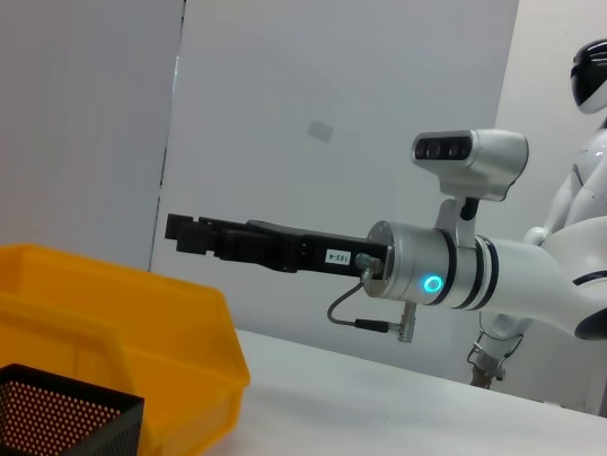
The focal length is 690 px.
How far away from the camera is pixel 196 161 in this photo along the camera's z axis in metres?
0.898

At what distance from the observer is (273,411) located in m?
0.621

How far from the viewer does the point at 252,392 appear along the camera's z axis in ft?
2.168

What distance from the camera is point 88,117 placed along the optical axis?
71.2 centimetres

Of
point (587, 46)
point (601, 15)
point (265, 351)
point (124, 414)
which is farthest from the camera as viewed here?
point (601, 15)

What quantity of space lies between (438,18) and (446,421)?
46.2 centimetres

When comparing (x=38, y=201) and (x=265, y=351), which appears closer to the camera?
(x=38, y=201)

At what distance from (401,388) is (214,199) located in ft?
1.123

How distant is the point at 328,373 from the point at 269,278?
0.180 m

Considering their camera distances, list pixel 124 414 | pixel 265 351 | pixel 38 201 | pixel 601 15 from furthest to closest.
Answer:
pixel 601 15, pixel 265 351, pixel 38 201, pixel 124 414

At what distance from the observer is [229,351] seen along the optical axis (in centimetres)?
50.8

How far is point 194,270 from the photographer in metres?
0.912

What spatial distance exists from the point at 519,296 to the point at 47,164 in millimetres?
448

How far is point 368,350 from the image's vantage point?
0.875 metres

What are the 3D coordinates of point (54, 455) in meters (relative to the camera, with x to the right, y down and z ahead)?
(-0.119, 0.109, 0.326)

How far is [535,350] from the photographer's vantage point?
250.3cm

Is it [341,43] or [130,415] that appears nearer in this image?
[130,415]

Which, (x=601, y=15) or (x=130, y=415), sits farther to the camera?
(x=601, y=15)

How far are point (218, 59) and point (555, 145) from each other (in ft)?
6.546

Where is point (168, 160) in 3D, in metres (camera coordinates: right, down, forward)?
(-0.178, -0.089, 0.904)

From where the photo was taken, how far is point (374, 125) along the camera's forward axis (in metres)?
0.851

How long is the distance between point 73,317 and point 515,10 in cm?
63.9

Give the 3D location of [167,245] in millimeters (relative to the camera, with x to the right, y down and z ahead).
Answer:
(-182, 23, 916)
